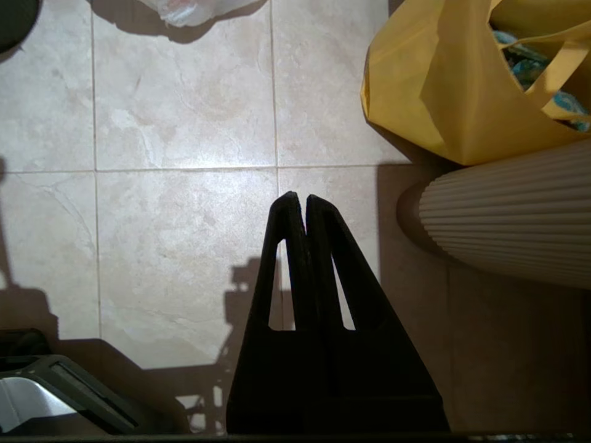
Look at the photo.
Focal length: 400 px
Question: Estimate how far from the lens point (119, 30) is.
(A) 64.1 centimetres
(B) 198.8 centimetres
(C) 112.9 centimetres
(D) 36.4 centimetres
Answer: A

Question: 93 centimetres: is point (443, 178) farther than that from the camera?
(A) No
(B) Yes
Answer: A

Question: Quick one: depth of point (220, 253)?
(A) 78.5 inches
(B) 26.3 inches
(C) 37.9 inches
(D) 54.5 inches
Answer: B

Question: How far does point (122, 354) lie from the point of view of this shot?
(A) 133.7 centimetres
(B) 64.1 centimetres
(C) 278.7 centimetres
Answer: B

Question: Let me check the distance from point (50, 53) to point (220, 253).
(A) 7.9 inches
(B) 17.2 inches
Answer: B

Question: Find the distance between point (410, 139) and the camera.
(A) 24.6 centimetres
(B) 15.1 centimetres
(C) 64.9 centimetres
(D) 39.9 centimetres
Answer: C

